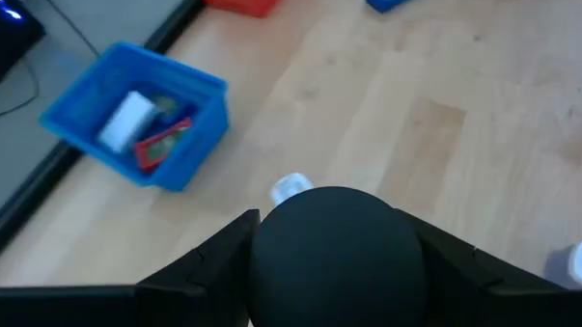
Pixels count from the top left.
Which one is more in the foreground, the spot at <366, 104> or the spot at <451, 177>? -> the spot at <451, 177>
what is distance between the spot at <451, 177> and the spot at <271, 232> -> around 9.0 inches
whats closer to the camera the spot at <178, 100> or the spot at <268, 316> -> the spot at <268, 316>
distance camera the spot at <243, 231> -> around 3.4 inches
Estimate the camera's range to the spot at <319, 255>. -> around 2.9 inches
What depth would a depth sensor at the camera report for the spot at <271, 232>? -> around 3.1 inches
